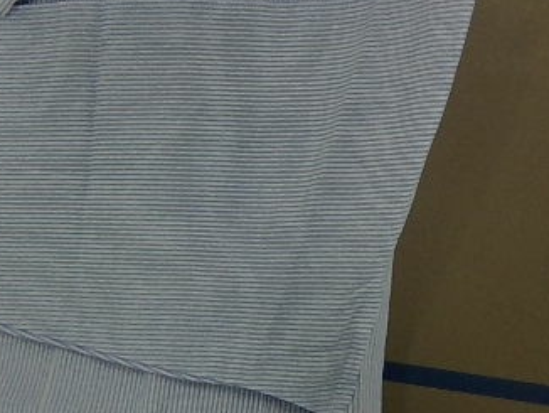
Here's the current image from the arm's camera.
the spot at pixel (255, 236) depth (from camera): 395 millimetres
straight-line distance the spot at pixel (330, 252) to the spot at pixel (172, 376): 103 millimetres
the spot at pixel (509, 179) camera depth: 393 millimetres
measured depth of the spot at pixel (330, 252): 384 millimetres
the spot at pixel (66, 332) distance from viewpoint: 399 millimetres
Distance (the spot at pixel (15, 206), the spot at pixel (255, 236)): 128 millimetres
the spot at pixel (15, 206) depth (from camera): 407 millimetres
